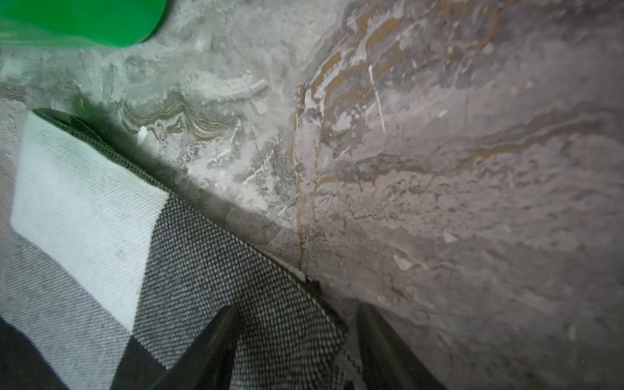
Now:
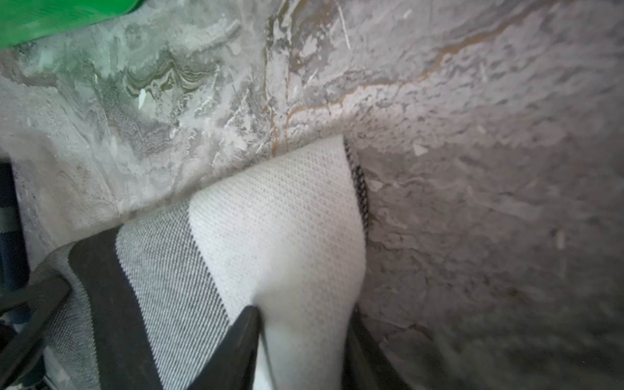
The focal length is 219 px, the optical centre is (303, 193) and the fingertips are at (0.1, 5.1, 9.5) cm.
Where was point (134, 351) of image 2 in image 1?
out of view
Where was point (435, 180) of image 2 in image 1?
[463, 267]
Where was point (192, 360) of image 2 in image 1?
out of view
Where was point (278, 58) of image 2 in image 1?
[308, 127]
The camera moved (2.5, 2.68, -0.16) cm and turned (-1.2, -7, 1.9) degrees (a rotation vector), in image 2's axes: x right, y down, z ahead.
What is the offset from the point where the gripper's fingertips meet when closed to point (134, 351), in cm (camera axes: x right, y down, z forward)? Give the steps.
Same point in image 1: out of view, so can't triangulate
Depth: about 13.8 cm
Right of the camera: about -10.7 cm
Down from the camera: about 9.4 cm
Offset = (right, down, depth) - fingertips = (-10.7, 9.4, 13.8) - (0.1, 5.1, 9.5) = (-10.8, 4.3, 4.3) cm
If I closed now, would that point be between the fingertips? no
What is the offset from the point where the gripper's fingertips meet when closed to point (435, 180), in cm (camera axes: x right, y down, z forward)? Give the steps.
Same point in image 1: (463, 267)
Lens distortion: small
With the camera's turn undone = (463, 267) rotated by (1.2, 7, -1.9) degrees = (510, 263)
Shift in y = 263 - 180 = 83 px
Pixels from centre = 263 - 193 = 70 px
Depth = (focal length * move down - pixels from centre * move ahead) / shift = (219 * 2.68 - 70 * (-0.16)) / 83 = (586.92 - (-11.2)) / 83 = 598.12 / 83 = 7.2 cm
Right of the camera = (x - centre x) * depth / focal length = (435 - 303) * 7.2 / 219 = 4.3 cm
Down from the camera = (y - centre y) * depth / focal length = (180 - 193) * 7.2 / 219 = -0.4 cm
Offset = (right, down, depth) - fingertips = (4.3, -0.4, 7.2) - (0.1, 5.1, 9.5) = (4.2, -5.5, -2.3) cm
If I closed now, would that point be between the fingertips? no
